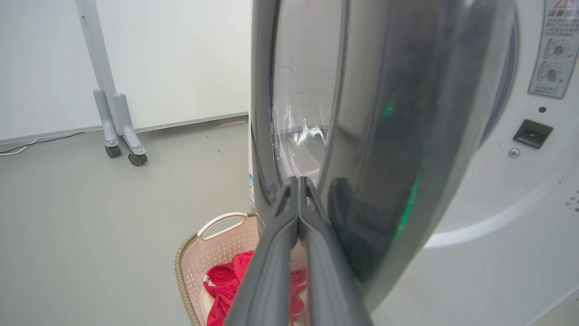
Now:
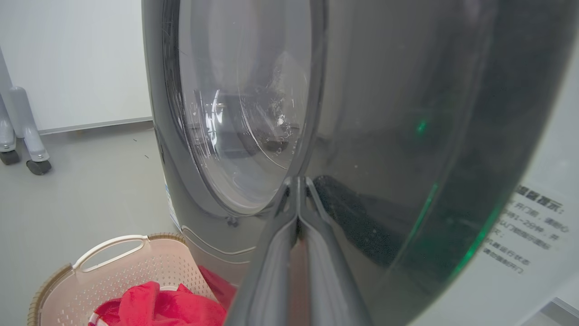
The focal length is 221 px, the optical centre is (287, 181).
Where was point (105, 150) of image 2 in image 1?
[185, 145]
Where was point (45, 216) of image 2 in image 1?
[150, 199]
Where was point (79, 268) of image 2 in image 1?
[201, 236]
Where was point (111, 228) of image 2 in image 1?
[203, 210]
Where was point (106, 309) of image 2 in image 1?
[213, 273]
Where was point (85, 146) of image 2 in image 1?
[169, 142]
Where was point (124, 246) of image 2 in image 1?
[231, 221]
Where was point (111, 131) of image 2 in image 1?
[186, 129]
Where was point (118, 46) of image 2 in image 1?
[196, 54]
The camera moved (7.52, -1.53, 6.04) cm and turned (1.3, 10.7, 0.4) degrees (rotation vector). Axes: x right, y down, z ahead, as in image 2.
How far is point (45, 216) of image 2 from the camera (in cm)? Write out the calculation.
Same point in image 1: (150, 199)
Lens distortion: too large to triangulate
Estimated depth: about 55.8 cm
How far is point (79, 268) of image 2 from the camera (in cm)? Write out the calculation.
Same point in image 1: (201, 236)
Lens distortion: too large to triangulate
Estimated depth: about 32.1 cm
